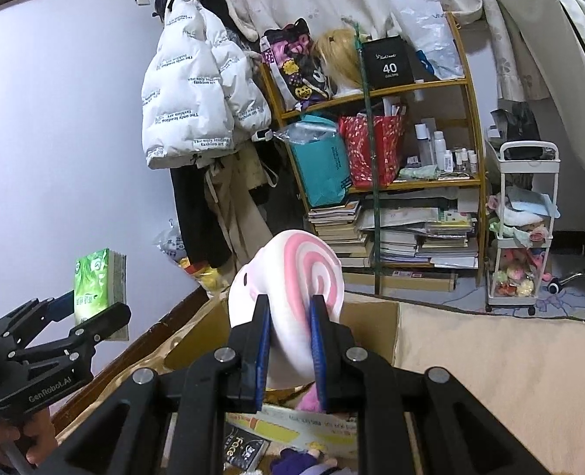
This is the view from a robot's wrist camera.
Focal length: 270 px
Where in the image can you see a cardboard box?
(371, 318)
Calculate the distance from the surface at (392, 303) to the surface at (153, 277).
roughly 116.4cm
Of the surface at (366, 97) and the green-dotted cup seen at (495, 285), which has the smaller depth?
No green-dotted cup in view, so I can't say.
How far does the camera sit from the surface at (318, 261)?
roughly 13.6cm
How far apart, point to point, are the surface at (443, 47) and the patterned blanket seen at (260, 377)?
I don't see a patterned blanket.
